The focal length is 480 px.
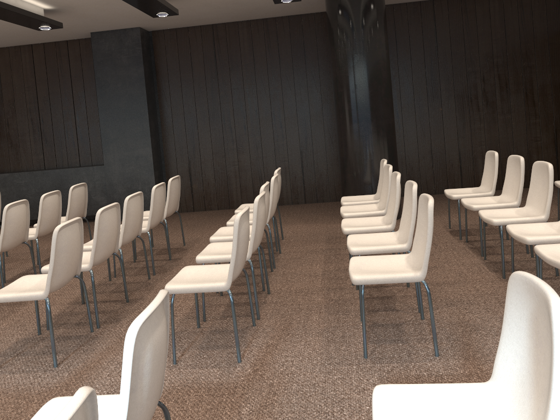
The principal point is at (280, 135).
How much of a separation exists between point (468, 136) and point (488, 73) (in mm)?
1060

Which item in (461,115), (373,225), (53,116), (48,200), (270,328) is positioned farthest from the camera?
(53,116)

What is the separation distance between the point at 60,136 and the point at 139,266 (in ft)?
13.8

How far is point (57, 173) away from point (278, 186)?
4.91m

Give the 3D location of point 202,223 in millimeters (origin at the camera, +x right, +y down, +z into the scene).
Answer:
(-1157, 1316, 7168)

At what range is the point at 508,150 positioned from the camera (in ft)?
25.3

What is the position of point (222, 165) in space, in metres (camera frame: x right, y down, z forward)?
(-0.97, 0.50, 8.17)

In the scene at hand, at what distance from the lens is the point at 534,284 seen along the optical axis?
4.81 feet

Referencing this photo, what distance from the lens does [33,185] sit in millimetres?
8137

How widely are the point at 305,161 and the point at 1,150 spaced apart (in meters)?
5.43

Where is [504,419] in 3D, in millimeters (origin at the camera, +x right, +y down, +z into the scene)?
(705, 890, 1506)

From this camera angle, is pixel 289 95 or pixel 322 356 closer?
pixel 322 356

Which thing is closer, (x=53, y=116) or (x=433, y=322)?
(x=433, y=322)

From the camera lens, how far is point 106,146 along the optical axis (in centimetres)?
794

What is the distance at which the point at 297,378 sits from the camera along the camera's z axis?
269 centimetres

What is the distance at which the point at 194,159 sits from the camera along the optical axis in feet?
26.9

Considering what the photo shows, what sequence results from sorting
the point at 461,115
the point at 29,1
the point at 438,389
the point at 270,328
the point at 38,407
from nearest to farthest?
the point at 438,389 → the point at 38,407 → the point at 270,328 → the point at 29,1 → the point at 461,115

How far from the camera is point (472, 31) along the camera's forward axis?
7.68 metres

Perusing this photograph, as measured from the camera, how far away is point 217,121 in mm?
8146

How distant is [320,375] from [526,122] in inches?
252

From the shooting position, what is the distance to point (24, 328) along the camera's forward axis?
3.77m

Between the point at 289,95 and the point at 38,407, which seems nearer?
the point at 38,407

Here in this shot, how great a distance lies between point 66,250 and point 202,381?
1.27 metres
